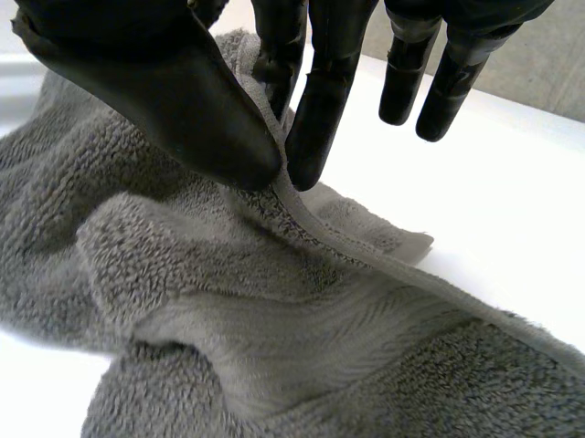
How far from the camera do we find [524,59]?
0.595 m

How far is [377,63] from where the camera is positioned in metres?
0.760

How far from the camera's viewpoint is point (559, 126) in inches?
20.34

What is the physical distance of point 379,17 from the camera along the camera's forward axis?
78.8 centimetres

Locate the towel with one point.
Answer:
[274, 328]

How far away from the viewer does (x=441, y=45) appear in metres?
0.695

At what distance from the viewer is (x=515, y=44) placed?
59.9cm

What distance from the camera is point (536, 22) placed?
1.865ft
